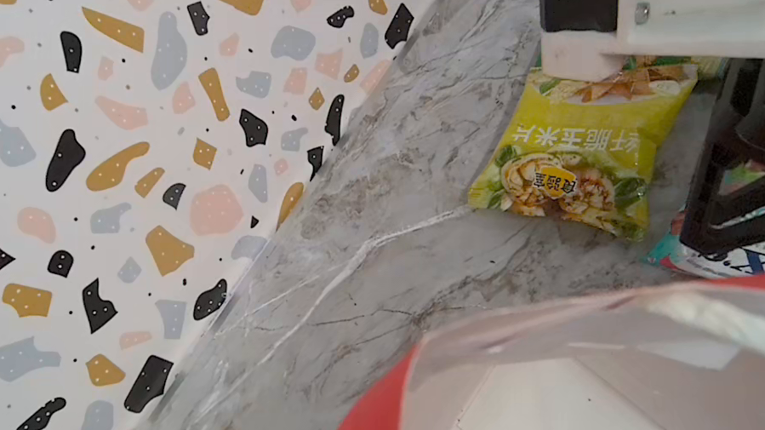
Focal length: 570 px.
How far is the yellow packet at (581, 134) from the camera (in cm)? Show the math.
Actual span ≈ 10.6 cm
Endpoints: (515, 112), (653, 159)
Span in the image = √((653 - 515)² + (159 - 112)²) = 146 px
Distance from the camera = focal length × actual span / span in the image = 570 × 10.6 / 146 = 41.4 cm
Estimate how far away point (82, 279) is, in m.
0.51
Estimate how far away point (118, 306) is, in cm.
54.3
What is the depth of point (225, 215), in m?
0.60
